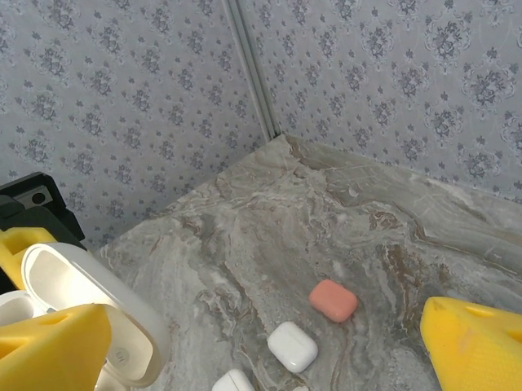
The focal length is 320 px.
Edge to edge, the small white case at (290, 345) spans 5.6 cm.
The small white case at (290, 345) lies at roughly 37.6 cm from the camera.
